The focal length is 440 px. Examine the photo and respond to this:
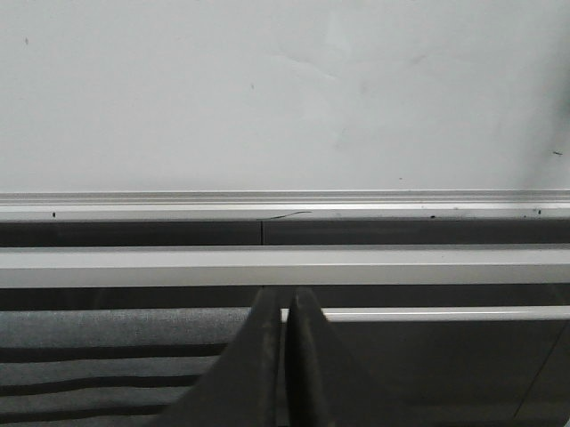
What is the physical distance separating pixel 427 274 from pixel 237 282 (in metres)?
0.126

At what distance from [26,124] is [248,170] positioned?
11.4 centimetres

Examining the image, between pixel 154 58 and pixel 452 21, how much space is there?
13.7 centimetres

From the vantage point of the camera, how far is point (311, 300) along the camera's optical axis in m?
0.102

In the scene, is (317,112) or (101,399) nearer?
(317,112)

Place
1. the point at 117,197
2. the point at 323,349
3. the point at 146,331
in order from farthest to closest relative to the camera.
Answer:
1. the point at 146,331
2. the point at 117,197
3. the point at 323,349

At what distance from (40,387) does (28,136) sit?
22.6cm

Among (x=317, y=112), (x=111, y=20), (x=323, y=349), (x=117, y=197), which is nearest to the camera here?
(x=323, y=349)

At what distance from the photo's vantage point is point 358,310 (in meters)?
0.325

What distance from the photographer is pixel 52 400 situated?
14.16 inches

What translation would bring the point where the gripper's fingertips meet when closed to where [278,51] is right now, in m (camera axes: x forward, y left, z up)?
(0.088, 0.003, 0.100)

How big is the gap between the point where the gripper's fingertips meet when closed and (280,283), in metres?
0.178

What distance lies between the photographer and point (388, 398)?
67 millimetres

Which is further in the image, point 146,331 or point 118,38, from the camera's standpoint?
point 146,331

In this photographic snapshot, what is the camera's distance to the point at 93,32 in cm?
19.9

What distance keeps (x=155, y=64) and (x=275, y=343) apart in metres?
0.163

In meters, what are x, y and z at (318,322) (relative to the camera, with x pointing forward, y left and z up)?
(0.092, -0.007, -0.026)

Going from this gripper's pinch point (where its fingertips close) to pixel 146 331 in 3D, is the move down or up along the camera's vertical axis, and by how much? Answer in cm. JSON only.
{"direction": "down", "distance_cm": 6.6}

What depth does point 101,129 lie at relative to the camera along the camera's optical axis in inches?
8.92

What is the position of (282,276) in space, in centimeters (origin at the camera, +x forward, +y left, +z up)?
(28.7, 0.2, -5.3)

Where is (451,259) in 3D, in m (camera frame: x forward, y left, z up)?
(0.288, -0.108, -0.042)

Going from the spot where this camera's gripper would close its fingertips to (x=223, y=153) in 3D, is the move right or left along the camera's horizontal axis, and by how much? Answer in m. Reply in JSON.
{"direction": "left", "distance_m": 0.033}

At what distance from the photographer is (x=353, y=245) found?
0.949 ft

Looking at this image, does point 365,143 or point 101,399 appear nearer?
point 365,143

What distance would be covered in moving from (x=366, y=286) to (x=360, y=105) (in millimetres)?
139

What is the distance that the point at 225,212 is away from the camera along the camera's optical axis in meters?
0.257

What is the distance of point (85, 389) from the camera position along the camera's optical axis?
0.353 meters
